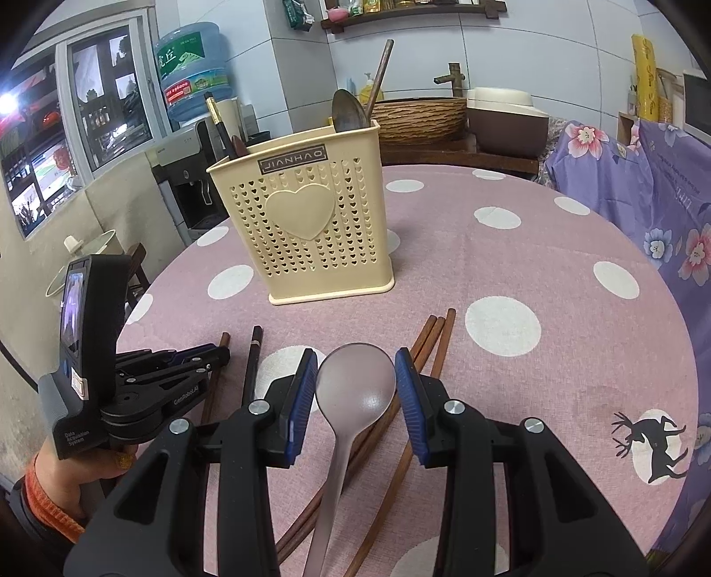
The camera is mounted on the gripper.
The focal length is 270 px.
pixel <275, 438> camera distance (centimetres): 6.9
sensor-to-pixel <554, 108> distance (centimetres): 69.7
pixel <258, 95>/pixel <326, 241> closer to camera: pixel <326, 241>
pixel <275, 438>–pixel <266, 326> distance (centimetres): 20.0
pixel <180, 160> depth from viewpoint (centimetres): 74.8
